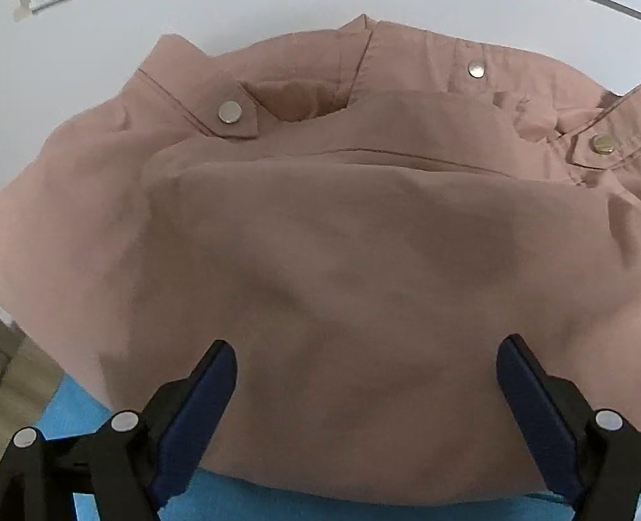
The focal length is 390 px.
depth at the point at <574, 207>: 14.4 cm
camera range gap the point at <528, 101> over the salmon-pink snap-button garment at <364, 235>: 7.3 cm
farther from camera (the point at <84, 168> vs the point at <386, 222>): the point at <84, 168>
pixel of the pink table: pink table not found
